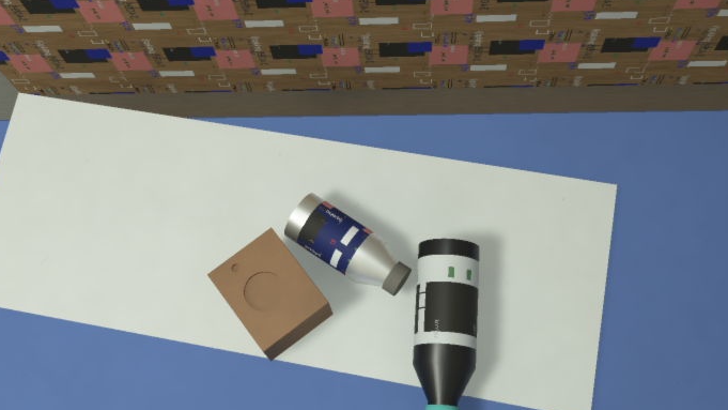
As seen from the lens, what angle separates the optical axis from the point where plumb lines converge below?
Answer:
17°
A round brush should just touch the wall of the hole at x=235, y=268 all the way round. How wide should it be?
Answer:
0.8 cm
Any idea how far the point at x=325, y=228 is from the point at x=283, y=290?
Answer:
6.9 cm
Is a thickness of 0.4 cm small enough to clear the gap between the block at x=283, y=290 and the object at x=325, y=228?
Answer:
Yes
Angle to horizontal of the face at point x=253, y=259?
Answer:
0°
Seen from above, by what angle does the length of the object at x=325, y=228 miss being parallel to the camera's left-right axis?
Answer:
35°
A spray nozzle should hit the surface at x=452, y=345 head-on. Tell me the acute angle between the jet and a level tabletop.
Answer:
77°
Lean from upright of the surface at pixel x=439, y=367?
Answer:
63°
